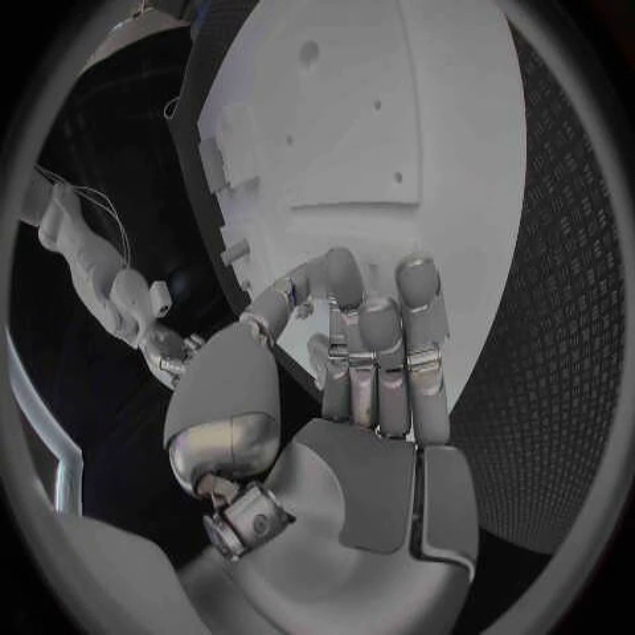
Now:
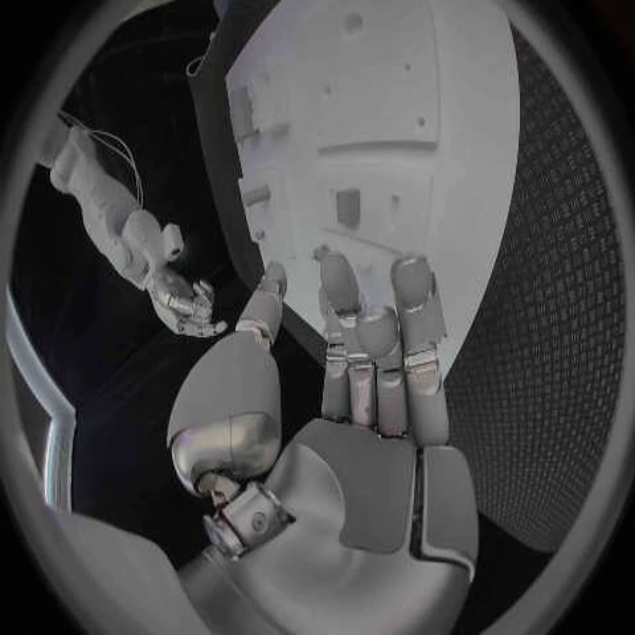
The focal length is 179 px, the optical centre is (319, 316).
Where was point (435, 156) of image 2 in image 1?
[418, 215]
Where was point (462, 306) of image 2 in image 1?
[452, 369]
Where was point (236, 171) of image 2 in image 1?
[217, 219]
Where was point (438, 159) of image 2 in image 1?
[421, 218]
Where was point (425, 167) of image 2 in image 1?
[406, 228]
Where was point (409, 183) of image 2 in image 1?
[388, 250]
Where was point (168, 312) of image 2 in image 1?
[162, 372]
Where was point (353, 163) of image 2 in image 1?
[327, 223]
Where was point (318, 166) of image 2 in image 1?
[291, 224]
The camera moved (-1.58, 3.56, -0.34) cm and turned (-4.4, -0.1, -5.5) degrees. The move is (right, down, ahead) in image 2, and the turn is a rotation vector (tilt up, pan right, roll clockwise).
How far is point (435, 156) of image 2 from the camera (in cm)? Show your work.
Same point in image 1: (418, 215)
Lens distortion: too large to triangulate
Depth ~ 8.0 cm
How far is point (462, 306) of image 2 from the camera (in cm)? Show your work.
Same point in image 1: (452, 369)
Lens distortion: too large to triangulate
Depth ~ 10.7 cm
